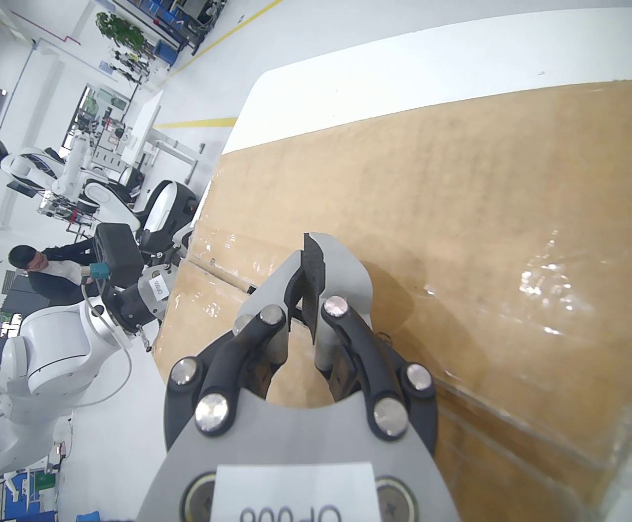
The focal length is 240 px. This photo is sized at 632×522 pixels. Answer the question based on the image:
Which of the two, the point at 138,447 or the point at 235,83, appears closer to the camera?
the point at 138,447

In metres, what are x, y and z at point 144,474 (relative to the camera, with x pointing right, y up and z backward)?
(-1.225, -1.704, -1.655)

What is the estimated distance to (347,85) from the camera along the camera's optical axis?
397 millimetres

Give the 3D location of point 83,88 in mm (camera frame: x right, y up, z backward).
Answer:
(-4835, 3541, -4750)

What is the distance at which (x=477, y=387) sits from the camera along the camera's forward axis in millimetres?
71

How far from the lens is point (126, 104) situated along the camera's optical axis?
5.226 metres

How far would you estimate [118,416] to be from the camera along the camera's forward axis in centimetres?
216.2

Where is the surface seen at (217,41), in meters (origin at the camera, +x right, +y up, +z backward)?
(-1.322, 3.121, -3.374)

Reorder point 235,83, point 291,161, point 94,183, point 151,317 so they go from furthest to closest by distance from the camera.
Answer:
point 235,83
point 94,183
point 151,317
point 291,161

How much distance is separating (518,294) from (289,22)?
283.2 cm

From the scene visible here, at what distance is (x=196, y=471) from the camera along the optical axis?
0.153 feet

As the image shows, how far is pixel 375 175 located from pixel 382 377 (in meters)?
0.091

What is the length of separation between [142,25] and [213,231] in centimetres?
629.4

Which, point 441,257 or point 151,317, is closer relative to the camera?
point 441,257

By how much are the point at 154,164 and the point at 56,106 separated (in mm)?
3669

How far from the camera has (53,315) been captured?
10.97 inches

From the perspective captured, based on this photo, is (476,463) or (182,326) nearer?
(476,463)

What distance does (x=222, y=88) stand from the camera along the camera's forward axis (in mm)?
2616

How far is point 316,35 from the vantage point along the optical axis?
1.668 metres

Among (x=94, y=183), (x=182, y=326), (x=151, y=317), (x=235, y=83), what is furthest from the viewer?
(x=235, y=83)

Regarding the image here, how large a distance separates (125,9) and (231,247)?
6.326 m

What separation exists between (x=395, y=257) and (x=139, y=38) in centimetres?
662.9

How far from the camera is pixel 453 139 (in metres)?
0.095
